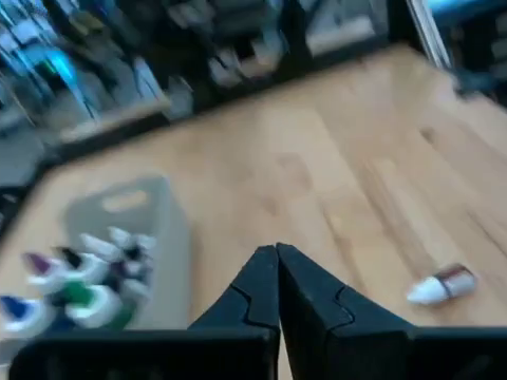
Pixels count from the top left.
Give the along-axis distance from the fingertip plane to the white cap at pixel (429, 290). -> roughly 11.8 centimeters
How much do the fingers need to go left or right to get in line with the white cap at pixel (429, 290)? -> right by 13.0 centimeters
